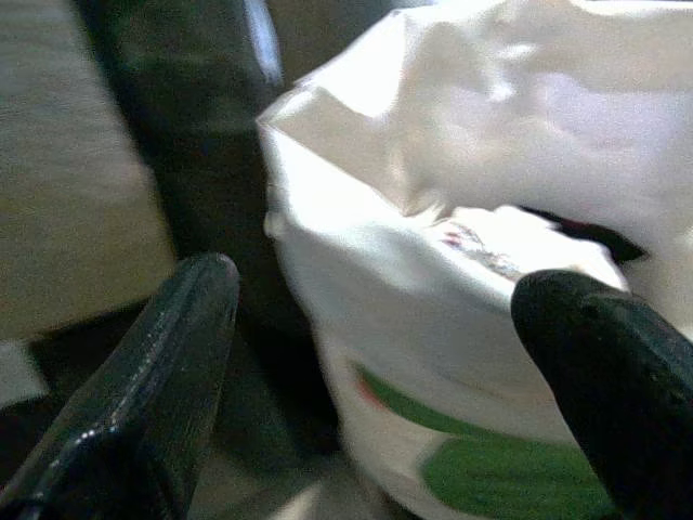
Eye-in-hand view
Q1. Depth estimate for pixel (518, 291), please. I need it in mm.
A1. 104 mm

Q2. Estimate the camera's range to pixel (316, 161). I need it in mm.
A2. 270 mm

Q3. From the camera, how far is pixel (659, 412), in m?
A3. 0.06 m

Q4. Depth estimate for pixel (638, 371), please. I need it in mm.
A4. 65 mm

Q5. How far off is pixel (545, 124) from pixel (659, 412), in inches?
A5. 16 in

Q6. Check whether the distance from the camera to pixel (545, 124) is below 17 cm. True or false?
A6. false

